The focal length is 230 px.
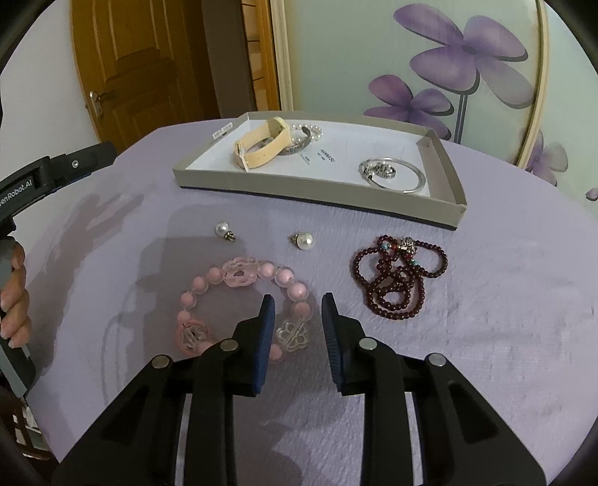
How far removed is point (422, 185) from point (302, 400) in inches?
8.62

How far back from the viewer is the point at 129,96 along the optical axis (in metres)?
0.83

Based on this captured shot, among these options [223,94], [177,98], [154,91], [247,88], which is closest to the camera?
[154,91]

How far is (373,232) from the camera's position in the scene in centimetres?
17.4

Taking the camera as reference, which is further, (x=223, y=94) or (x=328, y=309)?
(x=223, y=94)

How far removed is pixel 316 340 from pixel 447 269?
0.360ft

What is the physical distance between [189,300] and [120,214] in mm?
189

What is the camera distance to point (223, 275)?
15.1 cm

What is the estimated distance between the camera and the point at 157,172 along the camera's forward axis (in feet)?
0.93

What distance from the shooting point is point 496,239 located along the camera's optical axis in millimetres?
158

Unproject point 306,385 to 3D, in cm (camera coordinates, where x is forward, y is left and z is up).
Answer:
(10.6, -0.4, -7.6)

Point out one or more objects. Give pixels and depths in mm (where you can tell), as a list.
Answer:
- pink bead bracelet (239, 277)
- clear flower charm (293, 333)
- purple cloth (505, 299)
- tray (310, 191): 190 mm

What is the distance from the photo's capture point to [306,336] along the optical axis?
12.5 centimetres

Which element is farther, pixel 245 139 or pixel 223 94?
pixel 223 94

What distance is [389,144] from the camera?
0.915 ft

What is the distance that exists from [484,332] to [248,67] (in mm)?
2754

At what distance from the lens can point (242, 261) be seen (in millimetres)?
159

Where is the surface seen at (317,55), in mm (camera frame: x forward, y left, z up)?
(509, -57, 546)
